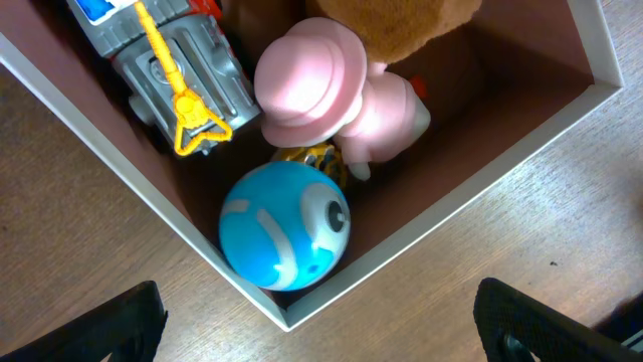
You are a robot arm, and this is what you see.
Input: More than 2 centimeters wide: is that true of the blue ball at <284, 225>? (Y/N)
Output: Y
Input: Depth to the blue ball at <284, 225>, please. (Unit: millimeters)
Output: 131 millimeters or so.
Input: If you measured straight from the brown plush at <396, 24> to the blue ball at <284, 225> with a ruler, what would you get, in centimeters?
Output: Roughly 10.3 centimeters in a straight line.
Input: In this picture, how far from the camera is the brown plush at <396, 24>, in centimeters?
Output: 14.7 centimeters or so.
